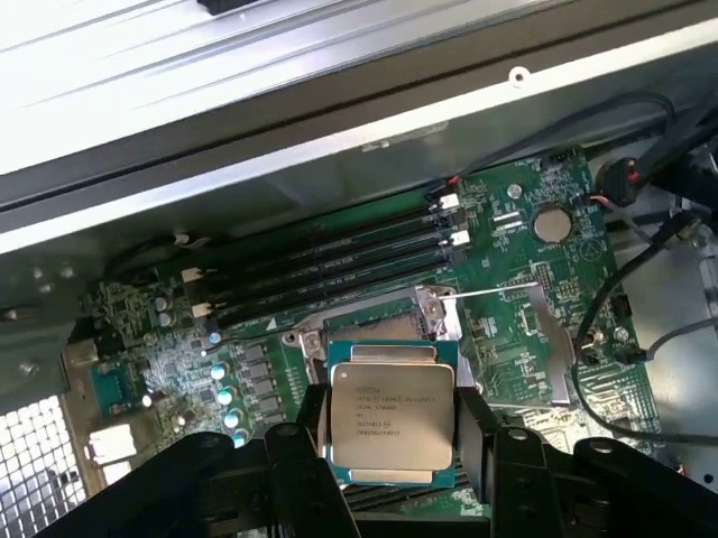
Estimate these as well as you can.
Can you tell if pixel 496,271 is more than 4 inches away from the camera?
Yes
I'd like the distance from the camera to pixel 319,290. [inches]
Roughly 10.1 inches
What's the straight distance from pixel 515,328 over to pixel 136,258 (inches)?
Roughly 8.4 inches
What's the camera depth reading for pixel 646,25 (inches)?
Roughly 4.0 inches
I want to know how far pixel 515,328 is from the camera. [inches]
Roughly 10.0 inches
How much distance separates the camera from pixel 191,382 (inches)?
Roughly 10.4 inches
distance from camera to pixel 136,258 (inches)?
Roughly 9.1 inches
